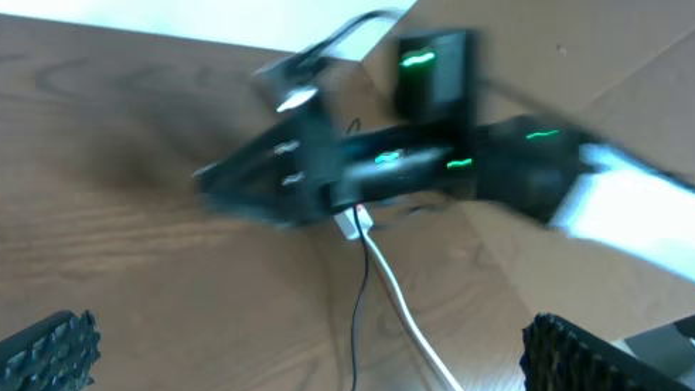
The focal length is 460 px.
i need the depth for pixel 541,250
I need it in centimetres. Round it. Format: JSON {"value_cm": 99}
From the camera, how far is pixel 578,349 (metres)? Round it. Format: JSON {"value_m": 0.09}
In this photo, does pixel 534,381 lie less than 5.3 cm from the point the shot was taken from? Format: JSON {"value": false}
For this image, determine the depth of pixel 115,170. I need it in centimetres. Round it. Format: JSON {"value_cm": 50}
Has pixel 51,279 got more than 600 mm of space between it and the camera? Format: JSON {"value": false}
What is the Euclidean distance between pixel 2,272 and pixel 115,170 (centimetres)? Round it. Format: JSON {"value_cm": 17}
